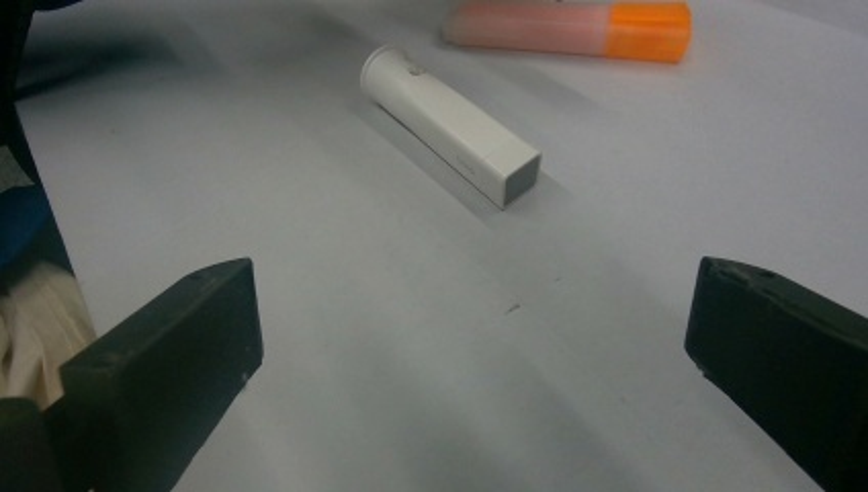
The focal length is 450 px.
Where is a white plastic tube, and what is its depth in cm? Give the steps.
Location: (492, 158)
Opposite edges: (430, 146), (468, 100)
Size in the image = sqrt((468 - 430)^2 + (146 - 100)^2) = 60 px
Real size ≈ 2.3 cm
Depth = focal length * real size / size in the image = 450 * 2.3 / 60 = 17.2 cm
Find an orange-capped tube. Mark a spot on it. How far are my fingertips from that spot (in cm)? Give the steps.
Where the fingertips would meet: pixel (468, 271), depth ≈ 11.2 cm
Orange-capped tube: pixel (639, 31), depth ≈ 20.0 cm
Forward = object depth - fingertip depth = 20.0 - 11.2 = 8.8 cm
Right of the fingertips ≈ 8.5 cm
Down from the fingertips ≈ -10.3 cm
Total distance = sqrt(forward^2 + right^2 + down^2) = sqrt(8.8^2 + 8.5^2 + (-10.3)^2) = 16.0 cm
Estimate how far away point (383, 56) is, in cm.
19.3
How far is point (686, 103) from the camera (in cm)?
19.2
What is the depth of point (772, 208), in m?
0.16
